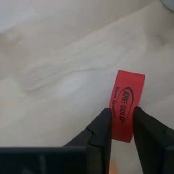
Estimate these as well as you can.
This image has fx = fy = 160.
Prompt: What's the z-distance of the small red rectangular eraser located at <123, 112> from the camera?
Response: about 10 cm

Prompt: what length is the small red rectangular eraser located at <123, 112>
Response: about 5 cm

